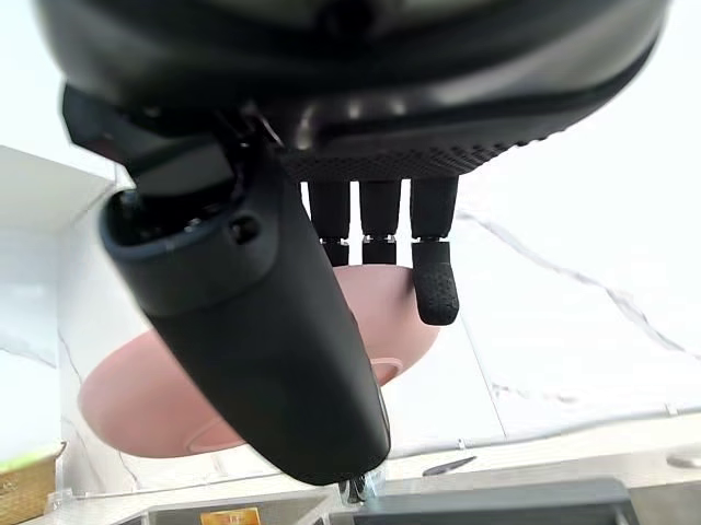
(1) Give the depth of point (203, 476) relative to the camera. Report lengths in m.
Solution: 0.579
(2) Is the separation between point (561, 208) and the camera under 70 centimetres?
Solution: Yes
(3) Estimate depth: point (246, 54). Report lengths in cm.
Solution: 4.2
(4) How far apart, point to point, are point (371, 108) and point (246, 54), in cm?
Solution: 1.8
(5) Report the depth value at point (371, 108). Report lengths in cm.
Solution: 4.9
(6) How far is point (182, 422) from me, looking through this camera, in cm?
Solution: 11.4
